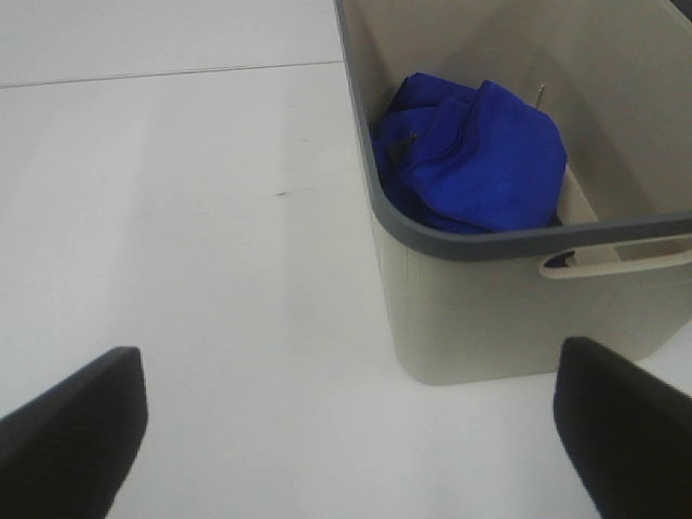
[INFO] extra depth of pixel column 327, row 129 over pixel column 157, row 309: 15cm
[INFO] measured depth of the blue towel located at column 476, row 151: 48cm
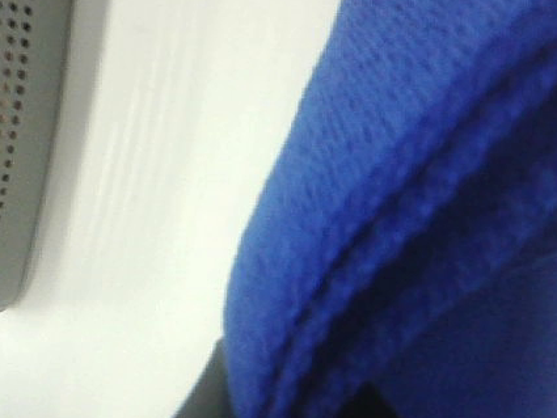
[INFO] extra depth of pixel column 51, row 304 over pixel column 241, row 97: 12cm
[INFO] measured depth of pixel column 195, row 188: 38cm
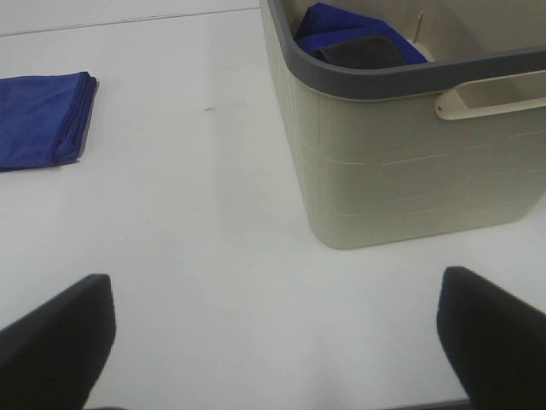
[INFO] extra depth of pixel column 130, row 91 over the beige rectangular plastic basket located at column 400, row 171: 26cm
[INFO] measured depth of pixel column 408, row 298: 38cm
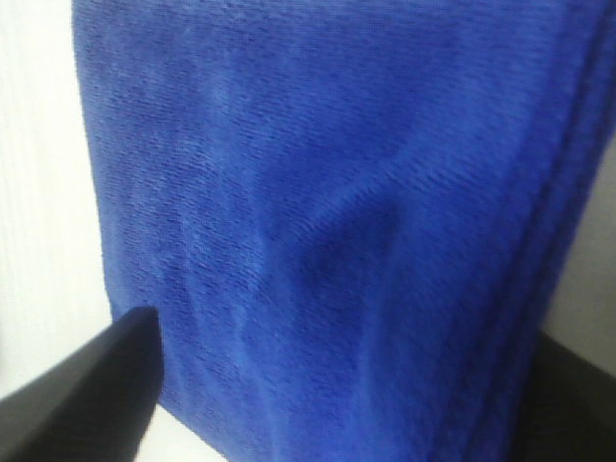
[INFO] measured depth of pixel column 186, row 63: 13cm
